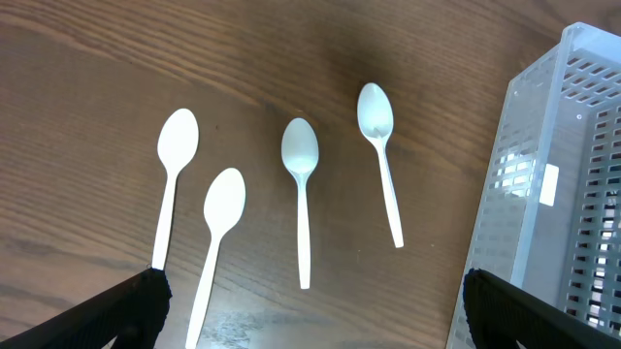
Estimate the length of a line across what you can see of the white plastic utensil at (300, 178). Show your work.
Physical size ≈ 16.4 cm
Edge pixels: (300, 118), (300, 283)
Size in the image = 283 − 118 = 165 px
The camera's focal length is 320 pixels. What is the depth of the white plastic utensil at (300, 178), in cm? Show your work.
Depth = focal length × physical size ÷ size in the image = 320 × 16.4 ÷ 165 = 31.8 cm
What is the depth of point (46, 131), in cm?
30.1
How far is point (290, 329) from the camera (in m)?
0.295
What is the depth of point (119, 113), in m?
0.311
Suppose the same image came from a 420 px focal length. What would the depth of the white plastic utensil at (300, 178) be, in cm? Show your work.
Depth = focal length × physical size ÷ size in the image = 420 × 16.4 ÷ 165 = 41.7 cm
